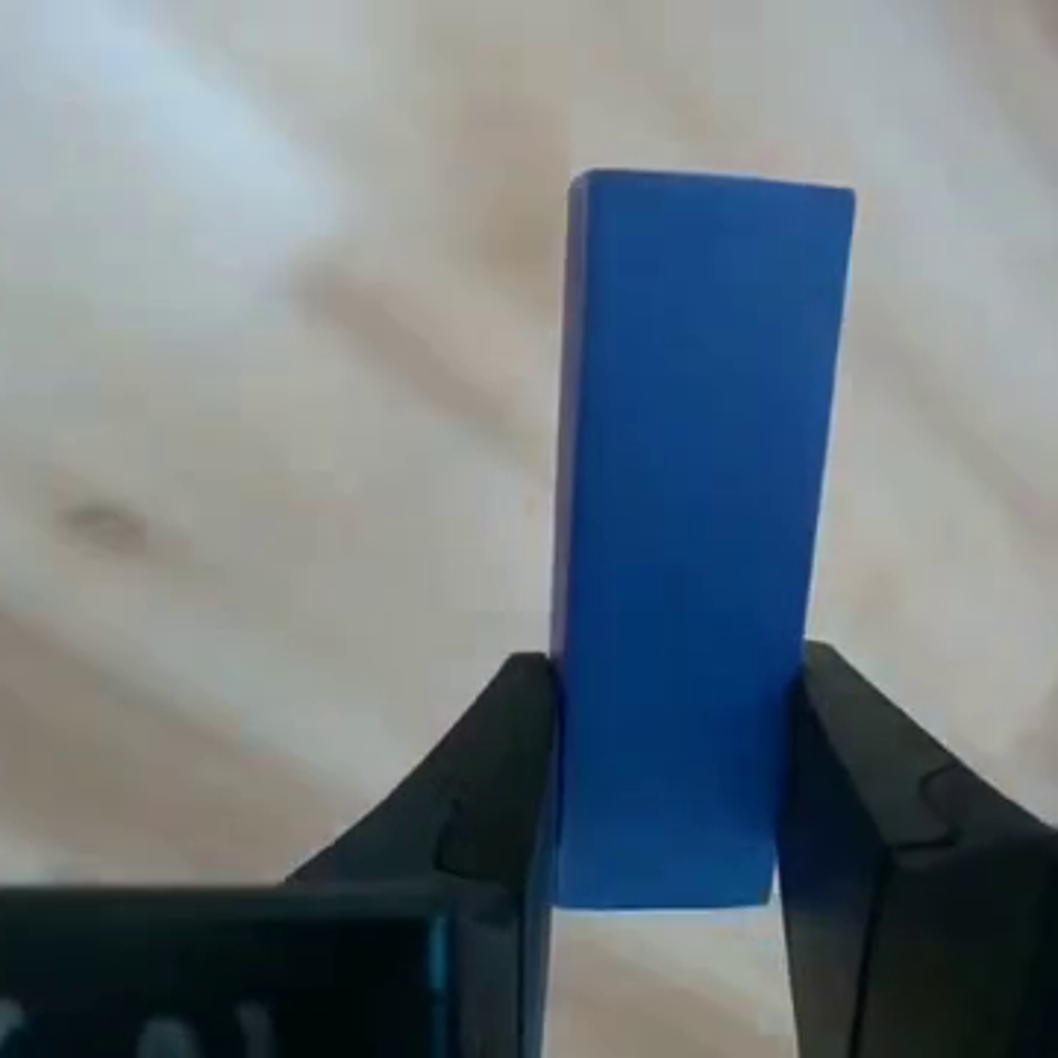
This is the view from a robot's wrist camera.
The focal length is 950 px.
Find the true width of the dark blue block. Reply in plain English.
=> 1.0 inches or so.
Before I go further, how long is the dark blue block? Reply in plain English.
=> Looks like 2.8 inches.
depth of the dark blue block
Reply in plain English.
=> It's 3.5 inches away.
